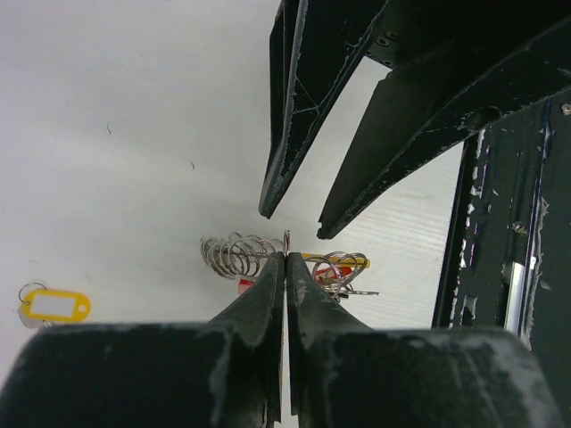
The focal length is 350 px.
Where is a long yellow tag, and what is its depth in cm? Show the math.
Location: (50, 305)
Endpoints: (23, 302), (90, 309)
Apparent size = sqrt((90 - 23)^2 + (309 - 302)^2) = 67 px
Actual size ≈ 4.9 cm
Distance from the camera = focal length * actual size / apparent size = 350 * 4.9 / 67 = 25.6 cm
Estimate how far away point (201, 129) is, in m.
0.299
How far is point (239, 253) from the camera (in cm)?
28.3
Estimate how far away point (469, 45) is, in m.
0.090
